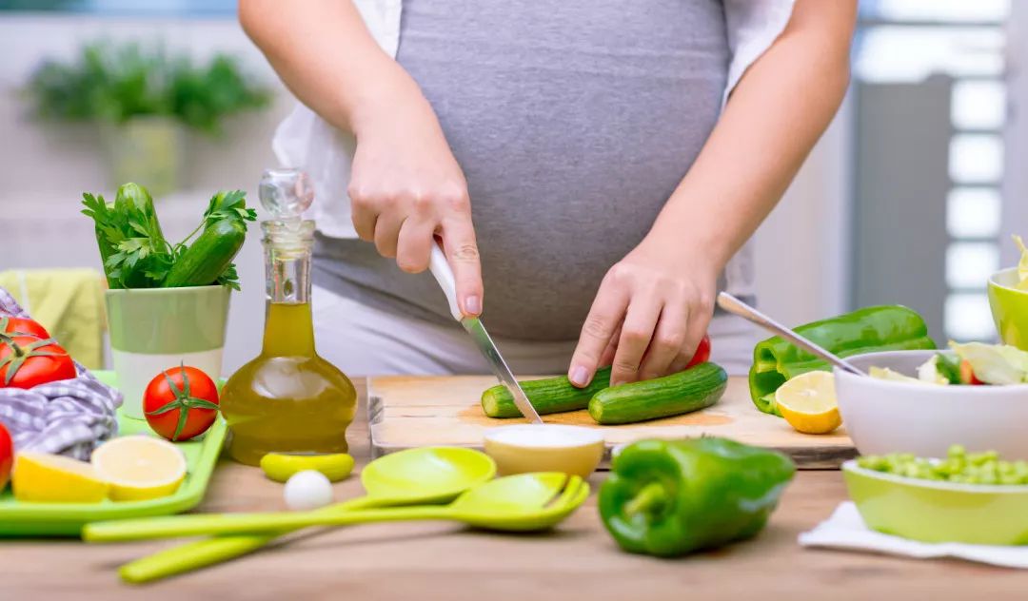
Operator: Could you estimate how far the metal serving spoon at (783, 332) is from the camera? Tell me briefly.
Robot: Estimated at 119.2 cm.
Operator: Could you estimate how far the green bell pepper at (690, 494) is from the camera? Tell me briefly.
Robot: Estimated at 96.9 cm.
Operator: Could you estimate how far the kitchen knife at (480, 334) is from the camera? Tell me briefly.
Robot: Estimated at 130.3 cm.
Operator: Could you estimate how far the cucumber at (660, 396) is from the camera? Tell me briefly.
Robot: Estimated at 131.0 cm.
